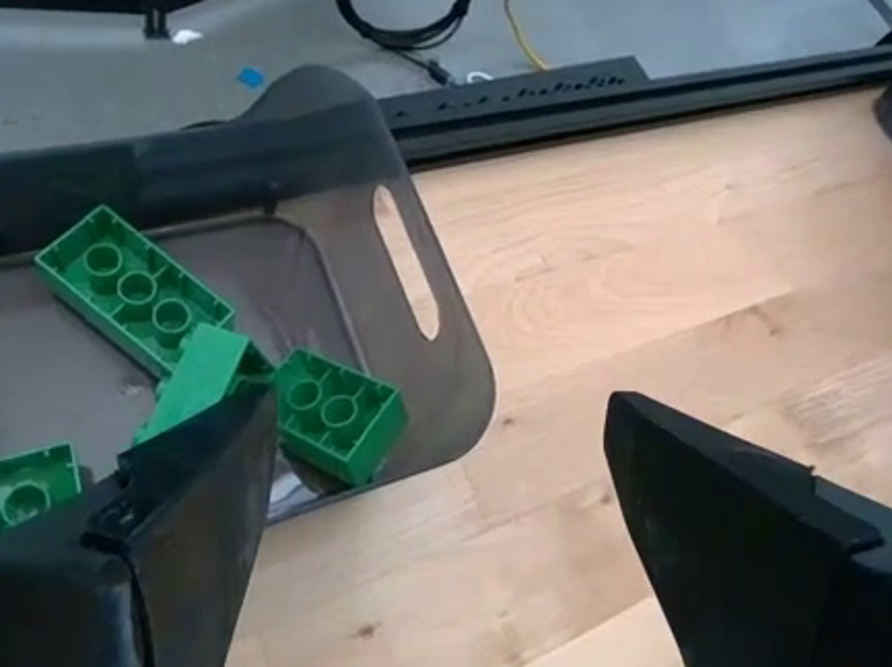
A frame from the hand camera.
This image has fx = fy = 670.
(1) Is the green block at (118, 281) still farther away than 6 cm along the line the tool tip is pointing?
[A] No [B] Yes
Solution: [B] Yes
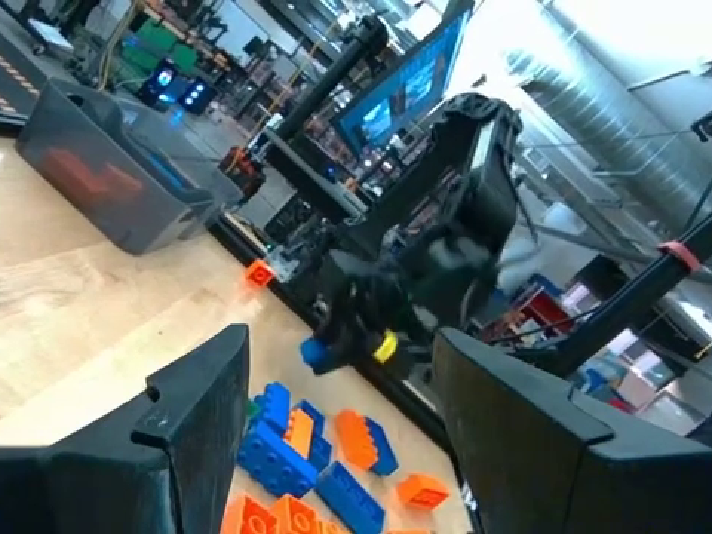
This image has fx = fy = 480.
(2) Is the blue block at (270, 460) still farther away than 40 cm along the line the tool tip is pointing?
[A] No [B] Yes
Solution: [A] No
